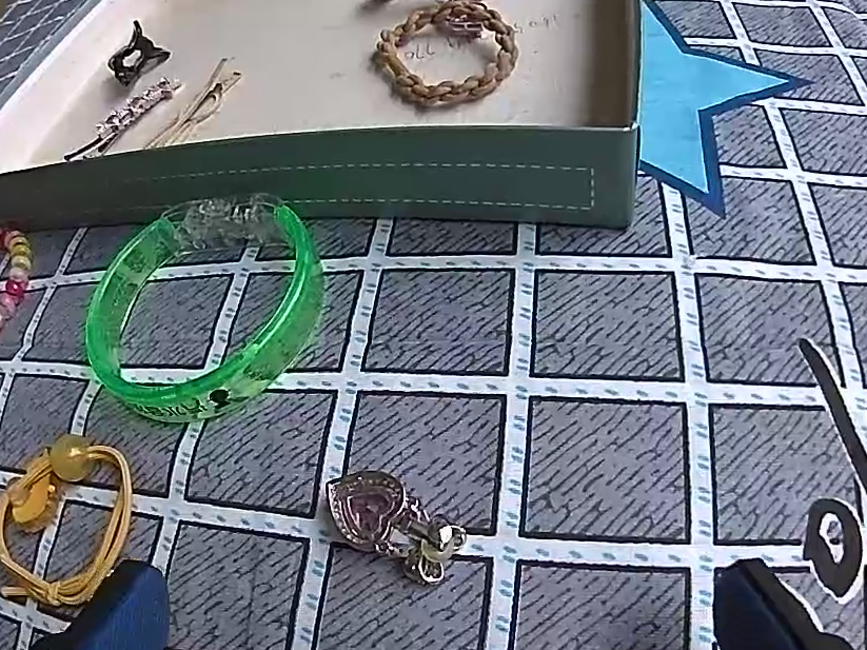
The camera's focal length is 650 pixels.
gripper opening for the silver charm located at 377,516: 1.5 cm
